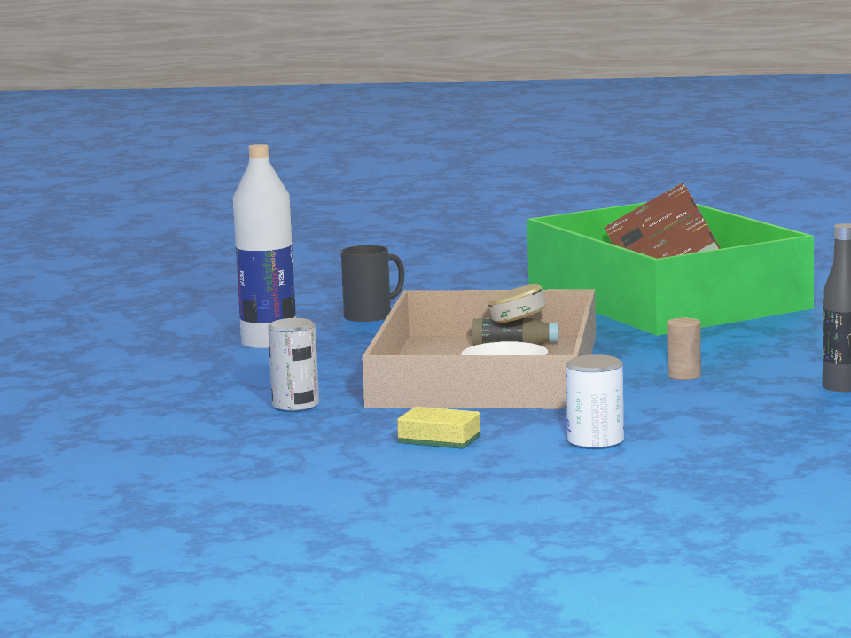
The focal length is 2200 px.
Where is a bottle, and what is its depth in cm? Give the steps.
Position in the image: (514, 331)
Opposite edges: (472, 331), (558, 331)
Size in pixels = 558 - 472 = 86 px
Real size ≈ 13.1 cm
Distance = focal length · real size / size in pixels = 2200 · 13.1 / 86 = 335.1 cm
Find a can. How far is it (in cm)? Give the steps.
Position in the image: (293, 364)
Opposite edges: (291, 318), (296, 411)
Size in pixels = √((296 - 291)² + (411 - 318)²) = 93 px
Real size ≈ 13.0 cm
Distance = focal length · real size / size in pixels = 2200 · 13.0 / 93 = 307.5 cm
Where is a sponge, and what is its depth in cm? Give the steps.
Position in the image: (439, 427)
Opposite edges: (397, 424), (480, 431)
Size in pixels = √((480 - 397)² + (431 - 424)²) = 83 px
Real size ≈ 11.0 cm
Distance = focal length · real size / size in pixels = 2200 · 11.0 / 83 = 291.6 cm
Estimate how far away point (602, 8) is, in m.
6.197
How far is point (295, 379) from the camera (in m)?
3.070
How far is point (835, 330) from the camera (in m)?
3.065
